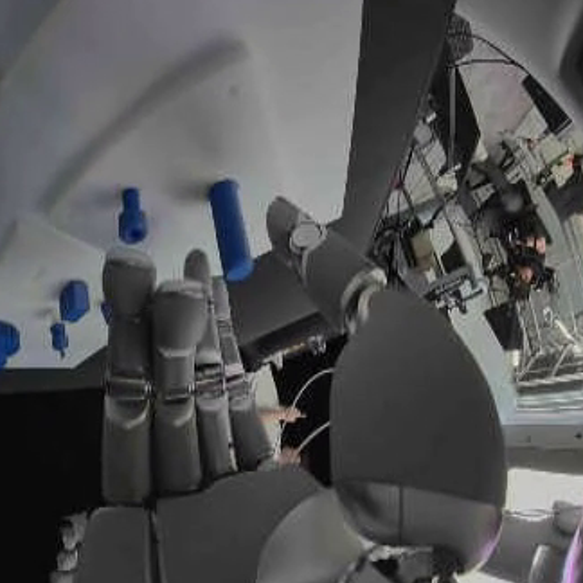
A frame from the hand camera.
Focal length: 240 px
Say which is nearer to the lens: the point at (346, 161) or the blue cylinder at (229, 227).
1) the point at (346, 161)
2) the blue cylinder at (229, 227)
2) the blue cylinder at (229, 227)

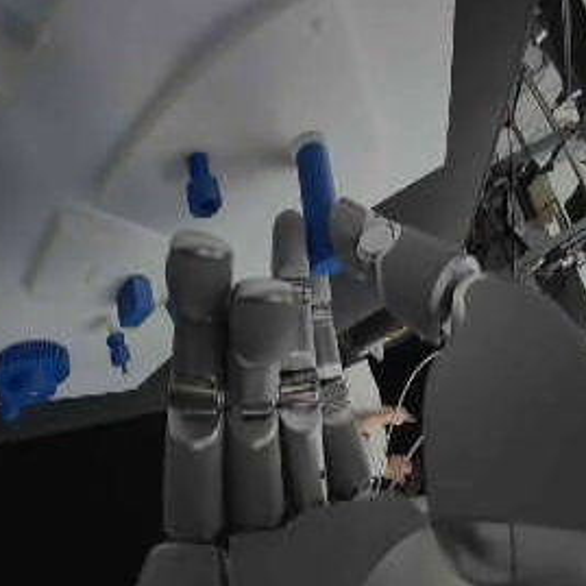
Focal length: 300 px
Say which is nearer to the lens: the blue peg at (316, 197) or the point at (325, 25).
1) the blue peg at (316, 197)
2) the point at (325, 25)
2) the point at (325, 25)

